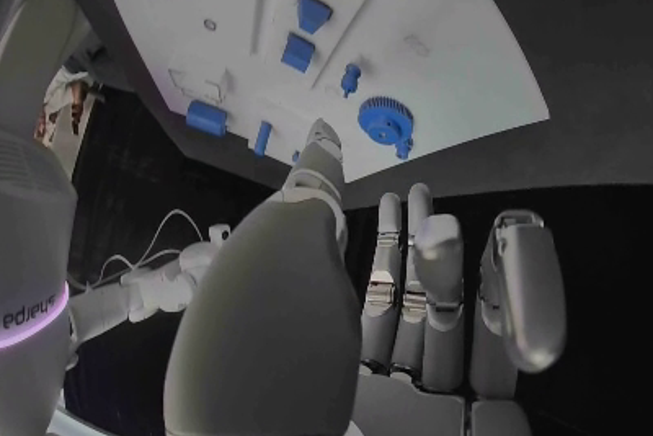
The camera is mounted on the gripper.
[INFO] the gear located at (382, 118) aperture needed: 0.057 m.
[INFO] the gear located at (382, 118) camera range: 0.199 m.
